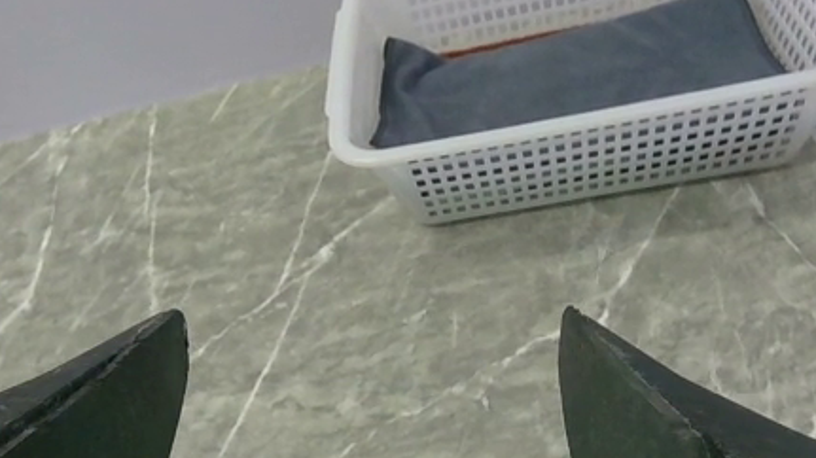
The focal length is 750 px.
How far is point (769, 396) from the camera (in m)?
0.41
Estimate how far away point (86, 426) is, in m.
0.10
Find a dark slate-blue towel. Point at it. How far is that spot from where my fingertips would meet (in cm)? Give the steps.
Where the fingertips would meet: at (368, 331), depth ≈ 14.9 cm
Dark slate-blue towel: at (697, 42), depth ≈ 55.9 cm
Forward = object depth − fingertip depth = 55.9 − 14.9 = 41.0 cm
Right of the fingertips ≈ 23.4 cm
Down from the fingertips ≈ -16.7 cm
Straight-line distance = √(forward² + right² + down²) = √(41.0² + 23.4² + (-16.7)²) = 50.1 cm
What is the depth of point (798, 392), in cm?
40.7
